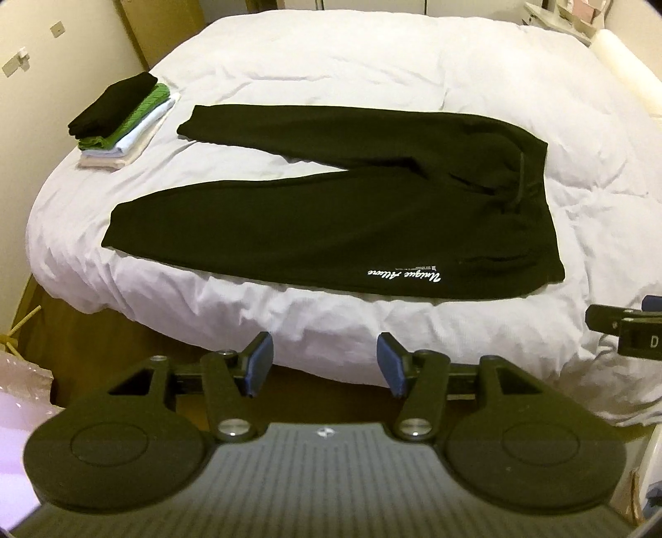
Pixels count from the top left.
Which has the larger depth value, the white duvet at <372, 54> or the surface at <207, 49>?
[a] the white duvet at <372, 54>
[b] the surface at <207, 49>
[b]
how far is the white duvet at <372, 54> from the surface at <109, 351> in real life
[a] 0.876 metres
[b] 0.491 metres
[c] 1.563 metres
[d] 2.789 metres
[c]
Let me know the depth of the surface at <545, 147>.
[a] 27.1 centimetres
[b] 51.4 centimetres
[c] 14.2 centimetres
[b]
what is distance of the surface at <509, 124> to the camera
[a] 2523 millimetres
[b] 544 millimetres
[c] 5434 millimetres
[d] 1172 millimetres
[b]
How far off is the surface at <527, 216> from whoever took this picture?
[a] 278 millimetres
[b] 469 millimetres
[b]
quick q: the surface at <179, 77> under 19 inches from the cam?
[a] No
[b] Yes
[a]
